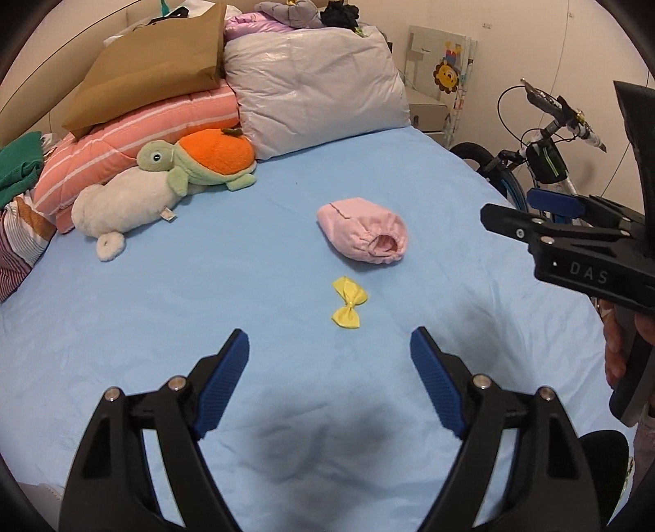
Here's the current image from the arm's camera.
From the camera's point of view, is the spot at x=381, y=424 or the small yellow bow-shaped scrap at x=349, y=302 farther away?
The small yellow bow-shaped scrap at x=349, y=302 is more distant.

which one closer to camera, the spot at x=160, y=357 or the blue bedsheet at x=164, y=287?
The spot at x=160, y=357 is closest.

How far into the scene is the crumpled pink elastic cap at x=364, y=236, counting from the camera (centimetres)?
I'd estimate 31.1 centimetres.

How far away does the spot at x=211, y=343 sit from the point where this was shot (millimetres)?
Maybe 278 millimetres.

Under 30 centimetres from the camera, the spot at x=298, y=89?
Nope.

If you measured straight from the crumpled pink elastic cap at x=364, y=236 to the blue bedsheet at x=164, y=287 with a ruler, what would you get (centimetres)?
I'd say 30.2 centimetres.

